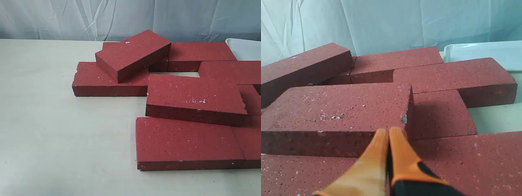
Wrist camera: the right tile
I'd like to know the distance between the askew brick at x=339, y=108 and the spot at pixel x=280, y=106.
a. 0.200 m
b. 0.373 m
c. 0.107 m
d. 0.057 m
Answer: c.
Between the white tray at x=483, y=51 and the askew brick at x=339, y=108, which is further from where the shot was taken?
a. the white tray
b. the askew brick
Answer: a.
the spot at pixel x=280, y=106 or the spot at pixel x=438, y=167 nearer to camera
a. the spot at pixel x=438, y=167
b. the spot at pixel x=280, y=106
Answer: a.
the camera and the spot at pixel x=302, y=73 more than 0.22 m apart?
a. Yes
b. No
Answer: a.
